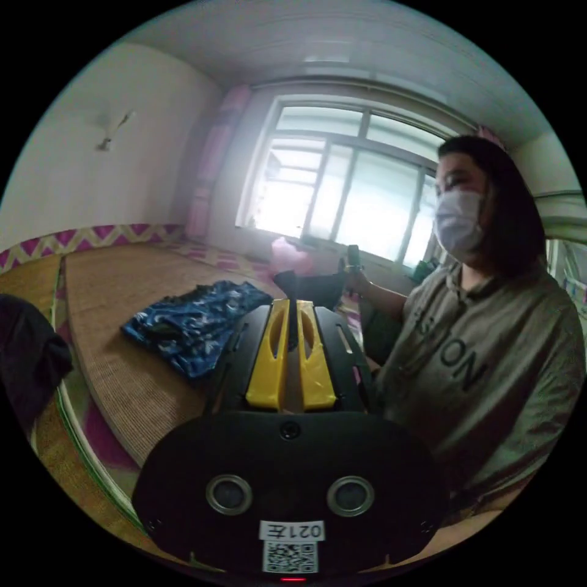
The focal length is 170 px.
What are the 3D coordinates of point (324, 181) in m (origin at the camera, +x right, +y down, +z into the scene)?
(0.338, -1.403, 1.763)

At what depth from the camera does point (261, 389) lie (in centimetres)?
6.5

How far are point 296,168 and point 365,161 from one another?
2.790 feet

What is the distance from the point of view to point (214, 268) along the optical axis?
1286 mm

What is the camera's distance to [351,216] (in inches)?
72.30

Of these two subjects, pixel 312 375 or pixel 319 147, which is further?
pixel 319 147

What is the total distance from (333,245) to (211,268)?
1344 millimetres

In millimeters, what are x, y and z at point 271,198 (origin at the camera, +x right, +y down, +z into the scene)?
(-329, -1304, 1989)

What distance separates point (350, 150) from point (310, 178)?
62.2cm

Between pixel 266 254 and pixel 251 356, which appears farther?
pixel 266 254

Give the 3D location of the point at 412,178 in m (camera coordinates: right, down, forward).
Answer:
(1.357, -1.420, 1.445)

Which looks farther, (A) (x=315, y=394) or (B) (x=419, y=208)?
(B) (x=419, y=208)

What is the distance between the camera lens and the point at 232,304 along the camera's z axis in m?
0.733

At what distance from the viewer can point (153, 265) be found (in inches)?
39.75

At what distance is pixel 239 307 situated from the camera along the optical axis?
2.454 ft

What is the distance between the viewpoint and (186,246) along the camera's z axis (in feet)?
5.814

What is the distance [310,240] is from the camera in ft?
6.386

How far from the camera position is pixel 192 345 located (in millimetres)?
463

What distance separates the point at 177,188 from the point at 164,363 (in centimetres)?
246.9

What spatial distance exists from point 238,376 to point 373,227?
7.093ft

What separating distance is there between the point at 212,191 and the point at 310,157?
53.20 inches
